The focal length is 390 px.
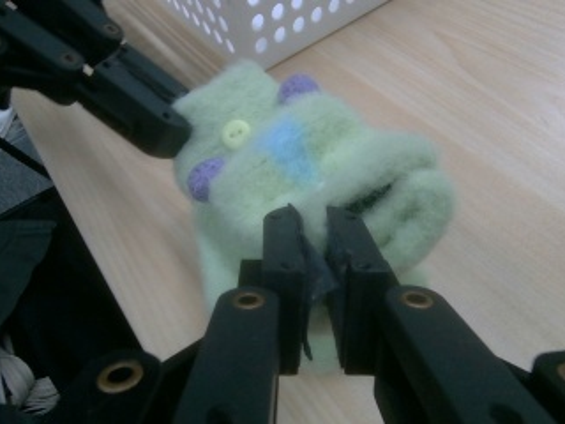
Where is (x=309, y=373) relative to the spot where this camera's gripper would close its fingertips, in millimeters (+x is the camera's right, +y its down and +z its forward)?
(5, 60, 45)

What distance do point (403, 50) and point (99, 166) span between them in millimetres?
211

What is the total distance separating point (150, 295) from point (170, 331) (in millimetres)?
21

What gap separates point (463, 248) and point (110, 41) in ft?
0.580

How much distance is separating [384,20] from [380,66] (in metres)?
0.051

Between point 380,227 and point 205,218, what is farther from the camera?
point 205,218

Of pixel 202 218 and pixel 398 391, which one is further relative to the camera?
pixel 202 218

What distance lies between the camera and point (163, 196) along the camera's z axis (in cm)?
21.5

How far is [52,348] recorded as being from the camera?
0.248m

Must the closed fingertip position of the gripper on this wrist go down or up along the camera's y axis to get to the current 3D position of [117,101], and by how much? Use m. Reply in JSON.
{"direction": "up", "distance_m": 0.048}

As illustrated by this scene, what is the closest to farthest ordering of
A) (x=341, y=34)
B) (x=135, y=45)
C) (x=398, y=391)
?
(x=398, y=391)
(x=341, y=34)
(x=135, y=45)

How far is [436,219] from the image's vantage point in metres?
0.097

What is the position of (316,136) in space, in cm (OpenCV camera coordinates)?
(1.0, -2.1, 10.8)

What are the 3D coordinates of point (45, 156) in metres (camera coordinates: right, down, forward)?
(-0.153, -0.036, 0.242)

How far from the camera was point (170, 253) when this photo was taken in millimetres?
194

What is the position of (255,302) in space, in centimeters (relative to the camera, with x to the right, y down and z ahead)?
(-0.5, 1.6, 6.7)

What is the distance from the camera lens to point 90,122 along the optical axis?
254 millimetres

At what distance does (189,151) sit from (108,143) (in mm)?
124

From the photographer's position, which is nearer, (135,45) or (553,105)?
(553,105)

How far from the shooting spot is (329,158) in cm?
10.4

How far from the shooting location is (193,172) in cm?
12.5

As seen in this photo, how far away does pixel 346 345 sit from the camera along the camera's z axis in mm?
77

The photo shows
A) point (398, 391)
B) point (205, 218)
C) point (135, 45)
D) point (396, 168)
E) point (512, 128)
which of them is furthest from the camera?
point (135, 45)

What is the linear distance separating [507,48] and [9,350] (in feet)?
1.275

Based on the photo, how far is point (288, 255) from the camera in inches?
3.05

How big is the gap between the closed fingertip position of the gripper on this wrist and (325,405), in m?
0.080

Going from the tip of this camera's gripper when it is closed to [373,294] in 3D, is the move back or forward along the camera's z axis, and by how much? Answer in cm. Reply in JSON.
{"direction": "back", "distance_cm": 3.9}
